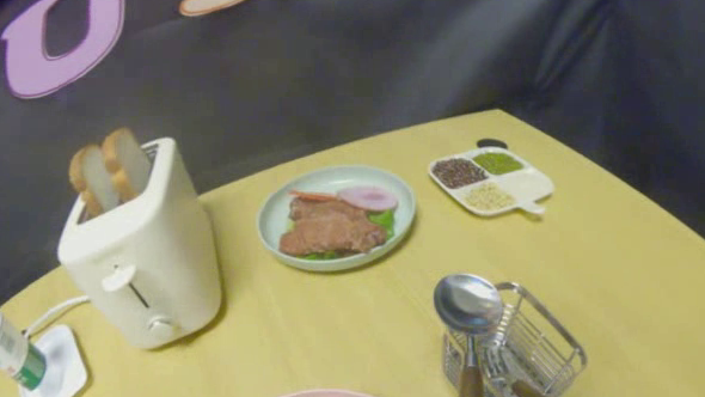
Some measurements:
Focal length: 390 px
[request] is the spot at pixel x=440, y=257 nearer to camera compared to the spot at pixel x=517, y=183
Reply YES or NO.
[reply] YES
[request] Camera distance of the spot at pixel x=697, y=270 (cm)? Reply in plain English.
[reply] The z-distance from the camera to the spot at pixel x=697, y=270 is 37.4 centimeters.
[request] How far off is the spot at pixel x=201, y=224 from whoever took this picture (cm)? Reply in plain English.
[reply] The photo places the spot at pixel x=201, y=224 at a depth of 47.4 centimeters.
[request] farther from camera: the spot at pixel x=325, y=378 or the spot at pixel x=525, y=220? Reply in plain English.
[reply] Comparing the spot at pixel x=325, y=378 with the spot at pixel x=525, y=220, the object at greater depth is the spot at pixel x=525, y=220.
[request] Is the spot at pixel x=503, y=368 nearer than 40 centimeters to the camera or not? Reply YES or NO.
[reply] YES
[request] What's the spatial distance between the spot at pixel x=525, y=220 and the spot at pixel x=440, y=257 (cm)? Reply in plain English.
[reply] distance from the spot at pixel x=525, y=220 to the spot at pixel x=440, y=257 is roughly 14.7 centimeters
